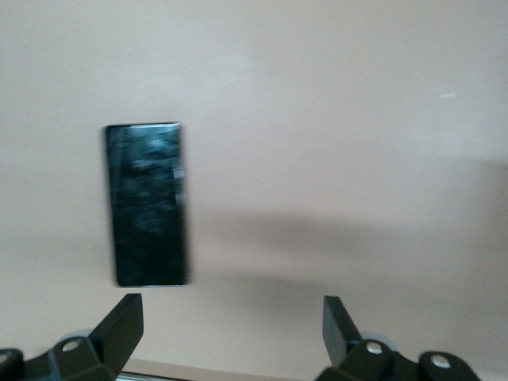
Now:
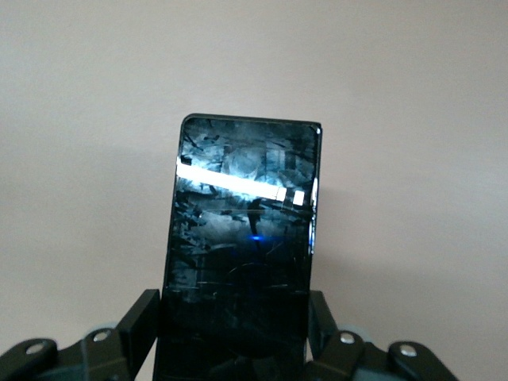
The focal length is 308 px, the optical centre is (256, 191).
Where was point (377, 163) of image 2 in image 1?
[277, 124]
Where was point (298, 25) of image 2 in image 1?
out of view
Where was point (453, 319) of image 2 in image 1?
[352, 262]
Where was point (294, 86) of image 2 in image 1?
[194, 53]
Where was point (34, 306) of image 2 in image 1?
out of view
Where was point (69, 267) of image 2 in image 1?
[0, 241]
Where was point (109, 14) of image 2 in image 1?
out of view
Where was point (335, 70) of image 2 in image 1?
[232, 35]
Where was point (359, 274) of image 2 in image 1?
[267, 228]
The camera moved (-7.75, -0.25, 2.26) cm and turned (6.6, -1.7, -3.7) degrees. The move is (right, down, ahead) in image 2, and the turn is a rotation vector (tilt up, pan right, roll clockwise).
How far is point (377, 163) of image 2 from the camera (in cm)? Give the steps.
Same point in image 1: (277, 124)
Lens distortion: small
With the camera's turn undone = (277, 124) rotated by (-6.6, 1.7, 3.7) degrees = (289, 162)
Parallax in x = 289 − 377 = -88 px
Pixels from centre = 289 − 256 = 33 px
Depth = (focal length × move right − pixels from centre × move ahead) / parallax = (308 × (-7.75) − 33 × 2.26) / (-88) = (-2387 − 74.58) / (-88) = -2461.58 / (-88) = 28.0 cm
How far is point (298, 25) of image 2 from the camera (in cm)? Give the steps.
Same point in image 1: out of view, so can't triangulate
Estimated depth ≈ 28.0 cm
